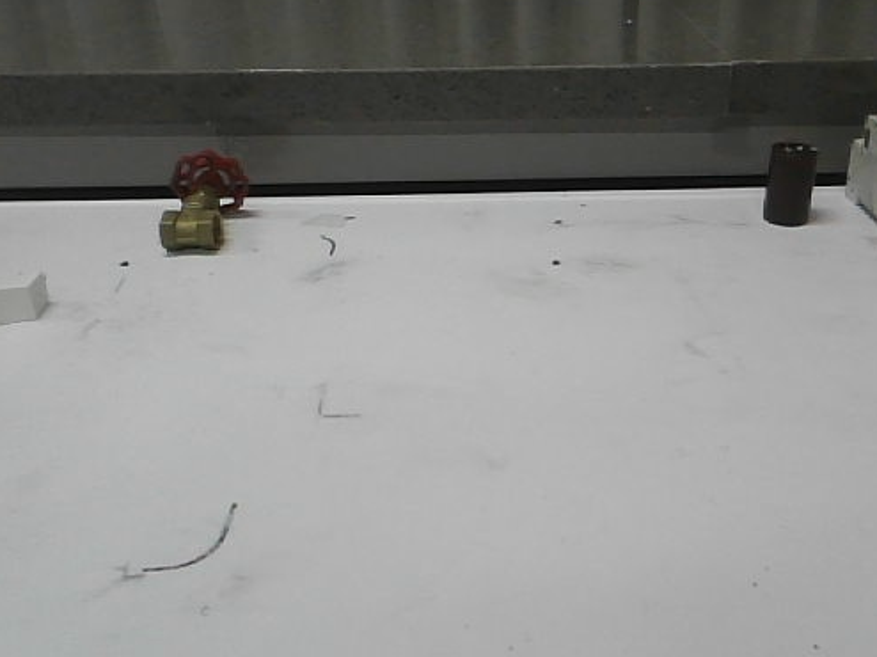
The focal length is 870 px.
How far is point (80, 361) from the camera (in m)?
0.452
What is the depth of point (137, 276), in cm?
54.1
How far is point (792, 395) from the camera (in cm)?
41.6
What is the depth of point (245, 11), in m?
1.324
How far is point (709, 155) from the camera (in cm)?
65.9
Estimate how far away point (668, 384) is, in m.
0.423
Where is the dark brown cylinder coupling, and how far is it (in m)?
(789, 187), 0.578 m
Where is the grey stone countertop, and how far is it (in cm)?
(23, 47), 128.2 cm
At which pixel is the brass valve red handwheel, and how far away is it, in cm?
(212, 187), 60.2 cm
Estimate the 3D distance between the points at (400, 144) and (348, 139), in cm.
3.8
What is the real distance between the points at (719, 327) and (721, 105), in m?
0.216
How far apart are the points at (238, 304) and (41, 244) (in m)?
0.182
